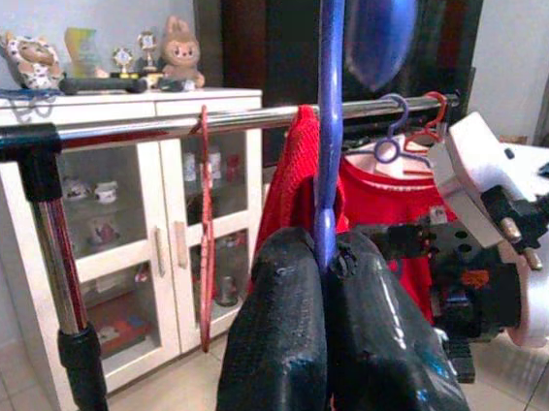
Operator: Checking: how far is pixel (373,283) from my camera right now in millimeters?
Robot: about 68 mm
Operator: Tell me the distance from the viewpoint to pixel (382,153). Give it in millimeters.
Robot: about 654 mm
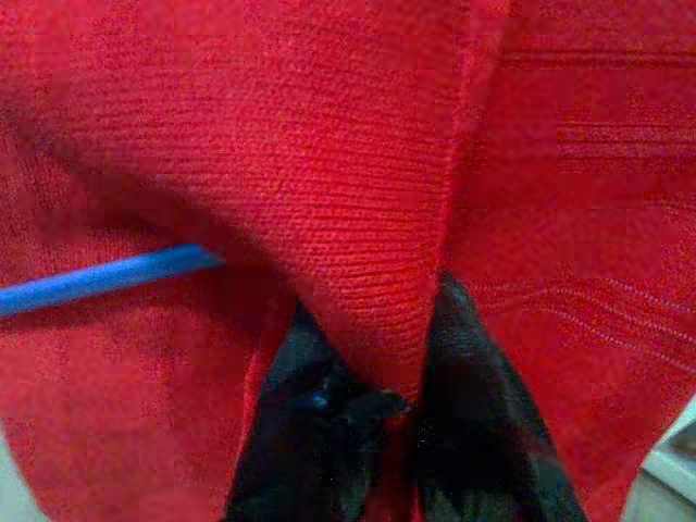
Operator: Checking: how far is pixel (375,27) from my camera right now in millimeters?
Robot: about 53 mm
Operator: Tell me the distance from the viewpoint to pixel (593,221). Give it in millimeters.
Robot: about 91 mm
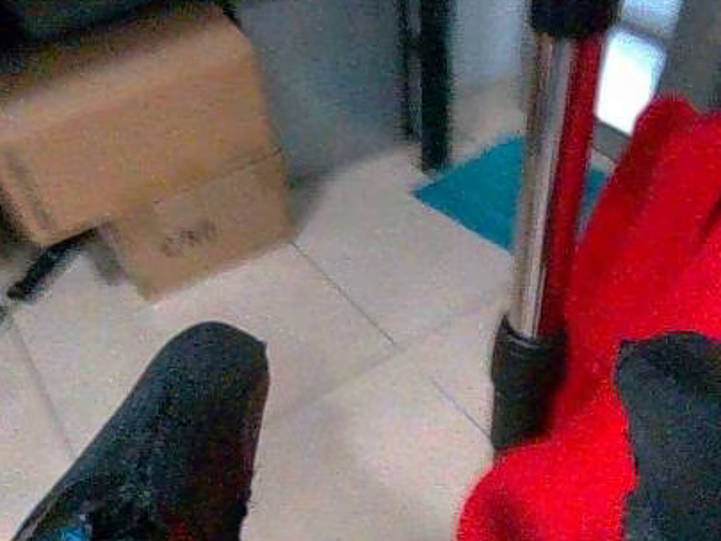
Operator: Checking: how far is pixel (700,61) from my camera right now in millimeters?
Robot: about 1008 mm
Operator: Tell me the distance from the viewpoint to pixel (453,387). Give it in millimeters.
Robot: about 1080 mm
